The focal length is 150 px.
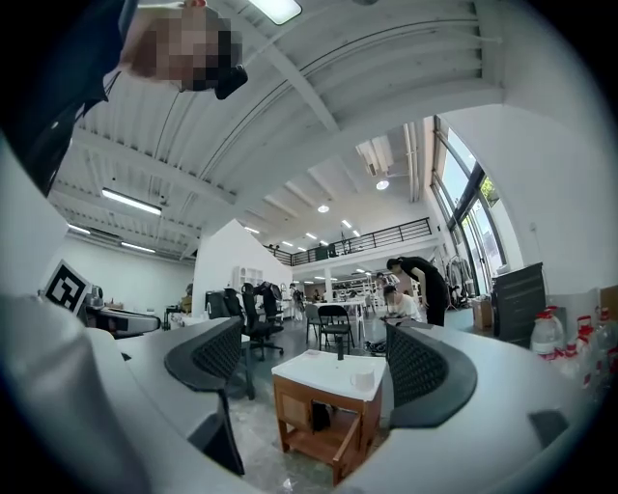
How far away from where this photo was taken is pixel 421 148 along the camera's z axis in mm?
3190

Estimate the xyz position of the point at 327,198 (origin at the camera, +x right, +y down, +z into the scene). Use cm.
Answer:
(93.7, -264.6, 731.2)

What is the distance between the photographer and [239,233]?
173.96 inches

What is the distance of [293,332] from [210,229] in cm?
314.3

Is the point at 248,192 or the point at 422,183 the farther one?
the point at 422,183

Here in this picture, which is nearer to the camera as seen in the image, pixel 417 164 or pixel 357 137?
pixel 357 137

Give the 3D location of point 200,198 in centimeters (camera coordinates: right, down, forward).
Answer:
(-190.0, -88.6, 211.4)

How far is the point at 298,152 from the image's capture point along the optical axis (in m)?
1.439

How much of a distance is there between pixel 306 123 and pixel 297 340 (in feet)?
11.610

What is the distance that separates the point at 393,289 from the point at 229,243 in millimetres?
4148

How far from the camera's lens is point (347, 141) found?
1.204 metres

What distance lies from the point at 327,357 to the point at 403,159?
6.132 metres

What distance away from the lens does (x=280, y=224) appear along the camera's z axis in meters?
9.157

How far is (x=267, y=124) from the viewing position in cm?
119.0

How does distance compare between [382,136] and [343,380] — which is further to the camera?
[382,136]

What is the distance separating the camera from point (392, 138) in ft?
11.570

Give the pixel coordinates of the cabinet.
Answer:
[333,411]

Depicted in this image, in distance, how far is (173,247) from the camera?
12.448 ft
